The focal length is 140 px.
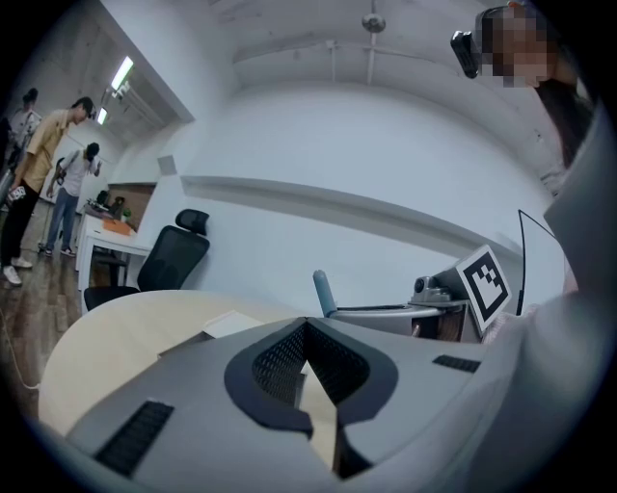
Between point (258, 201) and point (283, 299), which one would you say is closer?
point (283, 299)

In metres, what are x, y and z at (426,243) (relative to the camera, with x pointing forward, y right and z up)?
(0.800, 0.794, 0.003)

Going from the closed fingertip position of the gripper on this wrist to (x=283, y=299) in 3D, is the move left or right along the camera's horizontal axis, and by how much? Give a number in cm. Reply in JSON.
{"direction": "left", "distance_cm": 15.6}

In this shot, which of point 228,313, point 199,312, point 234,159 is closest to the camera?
point 228,313

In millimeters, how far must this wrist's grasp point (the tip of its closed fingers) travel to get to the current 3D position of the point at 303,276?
817

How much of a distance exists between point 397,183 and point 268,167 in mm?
852

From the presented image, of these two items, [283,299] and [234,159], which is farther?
[234,159]

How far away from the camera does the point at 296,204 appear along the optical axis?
1.001 meters

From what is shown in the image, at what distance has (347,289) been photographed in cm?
84.9

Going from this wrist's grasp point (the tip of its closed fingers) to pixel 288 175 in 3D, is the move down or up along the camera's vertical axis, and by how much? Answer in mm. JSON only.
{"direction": "up", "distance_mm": 493}

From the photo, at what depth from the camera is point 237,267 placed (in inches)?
39.70

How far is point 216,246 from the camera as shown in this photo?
3.531ft

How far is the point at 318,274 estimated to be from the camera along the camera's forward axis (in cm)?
15.5

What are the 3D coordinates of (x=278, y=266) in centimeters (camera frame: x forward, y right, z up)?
(95.2, -19.0, -15.2)

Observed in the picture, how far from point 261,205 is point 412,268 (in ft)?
3.707

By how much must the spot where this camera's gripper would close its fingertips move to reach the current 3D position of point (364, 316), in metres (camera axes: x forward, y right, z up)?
(0.006, 0.044, -0.011)

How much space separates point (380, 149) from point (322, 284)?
1.079 m

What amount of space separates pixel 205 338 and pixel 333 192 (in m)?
0.867

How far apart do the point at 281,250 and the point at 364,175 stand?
0.719 metres

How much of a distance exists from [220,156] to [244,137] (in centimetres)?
27.4

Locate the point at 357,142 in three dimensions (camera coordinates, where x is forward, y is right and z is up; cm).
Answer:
(86.6, 35.5, 71.5)

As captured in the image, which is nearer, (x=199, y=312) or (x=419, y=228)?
(x=199, y=312)

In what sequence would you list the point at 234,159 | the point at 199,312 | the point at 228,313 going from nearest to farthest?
the point at 228,313
the point at 199,312
the point at 234,159

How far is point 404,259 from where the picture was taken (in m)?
0.812

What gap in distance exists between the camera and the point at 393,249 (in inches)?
32.84

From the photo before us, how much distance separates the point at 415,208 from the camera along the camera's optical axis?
712mm

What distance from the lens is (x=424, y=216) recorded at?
0.720m
